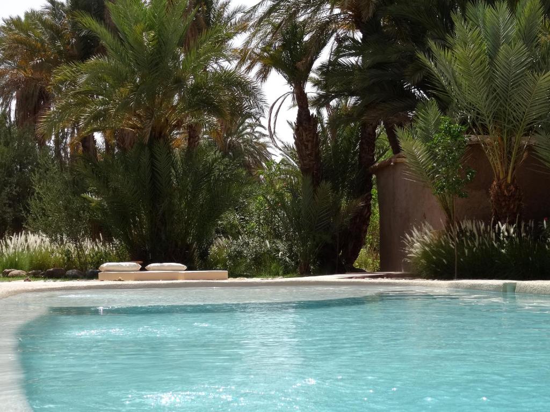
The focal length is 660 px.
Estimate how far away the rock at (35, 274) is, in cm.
1498.4
